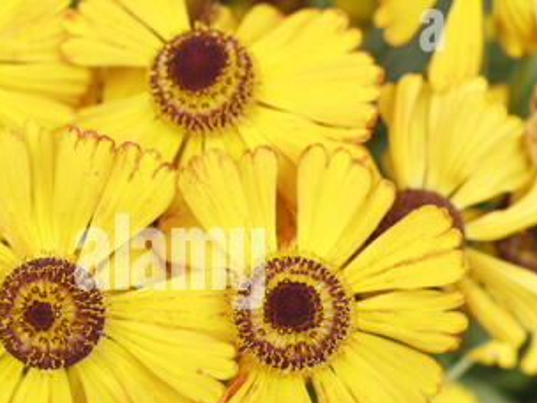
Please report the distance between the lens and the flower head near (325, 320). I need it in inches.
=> 10.5in
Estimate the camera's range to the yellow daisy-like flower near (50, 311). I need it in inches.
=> 10.5in
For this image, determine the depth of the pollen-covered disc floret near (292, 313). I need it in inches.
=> 10.4in
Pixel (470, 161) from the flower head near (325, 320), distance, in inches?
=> 2.0in
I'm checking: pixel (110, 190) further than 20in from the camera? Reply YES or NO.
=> NO
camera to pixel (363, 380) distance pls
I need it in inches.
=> 10.6in
